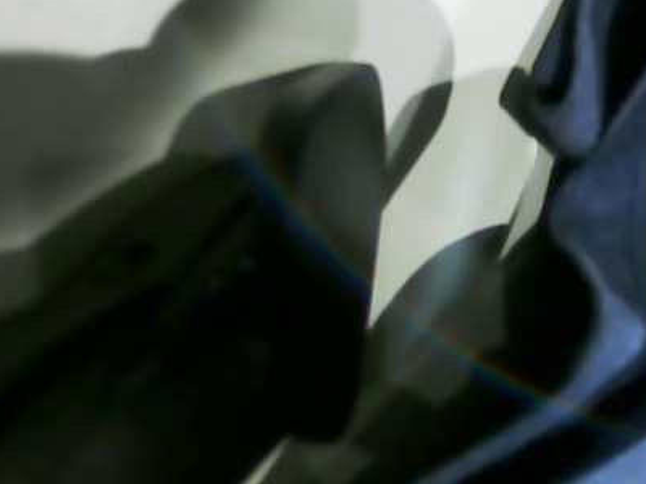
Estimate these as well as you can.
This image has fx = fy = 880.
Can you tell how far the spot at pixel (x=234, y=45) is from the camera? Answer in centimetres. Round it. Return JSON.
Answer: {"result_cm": 12}
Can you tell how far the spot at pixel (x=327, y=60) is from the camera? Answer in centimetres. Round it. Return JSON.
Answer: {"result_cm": 13}
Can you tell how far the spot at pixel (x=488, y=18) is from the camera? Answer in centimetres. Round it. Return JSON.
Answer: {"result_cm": 15}
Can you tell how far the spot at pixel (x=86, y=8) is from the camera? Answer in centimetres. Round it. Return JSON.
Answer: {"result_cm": 11}
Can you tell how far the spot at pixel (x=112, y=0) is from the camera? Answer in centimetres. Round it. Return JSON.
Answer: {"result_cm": 11}
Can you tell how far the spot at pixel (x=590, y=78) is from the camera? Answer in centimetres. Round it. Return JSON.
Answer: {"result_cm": 15}
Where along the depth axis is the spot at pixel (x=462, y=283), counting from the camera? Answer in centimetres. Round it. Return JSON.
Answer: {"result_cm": 16}
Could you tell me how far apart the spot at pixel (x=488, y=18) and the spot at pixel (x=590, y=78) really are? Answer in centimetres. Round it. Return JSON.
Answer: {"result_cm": 2}
